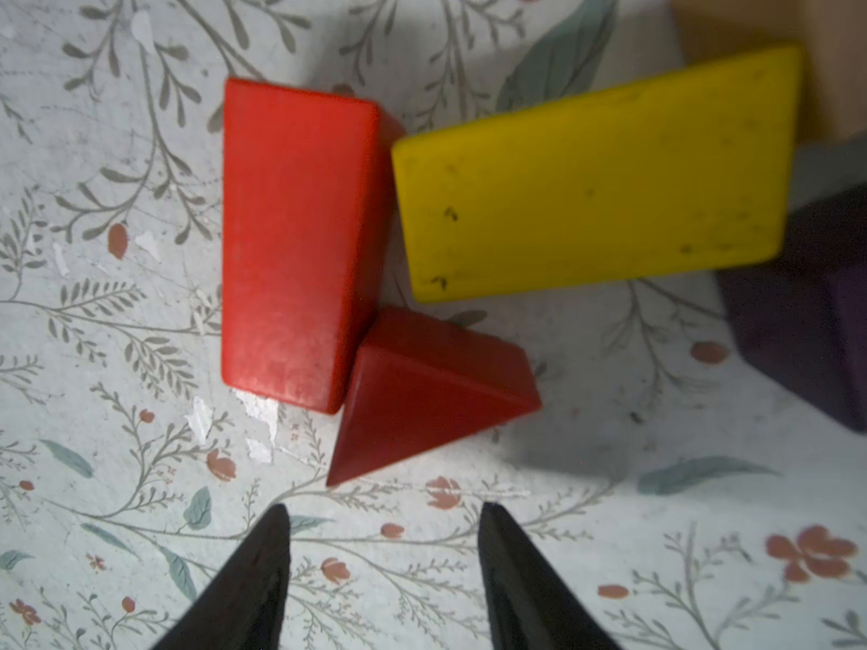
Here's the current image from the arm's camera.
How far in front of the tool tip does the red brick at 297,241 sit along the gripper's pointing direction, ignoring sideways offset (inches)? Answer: about 0.3in
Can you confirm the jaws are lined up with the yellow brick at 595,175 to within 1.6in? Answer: no
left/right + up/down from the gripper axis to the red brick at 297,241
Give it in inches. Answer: 0.7in left, 2.7in up
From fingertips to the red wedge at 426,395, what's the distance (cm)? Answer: about 4.0cm
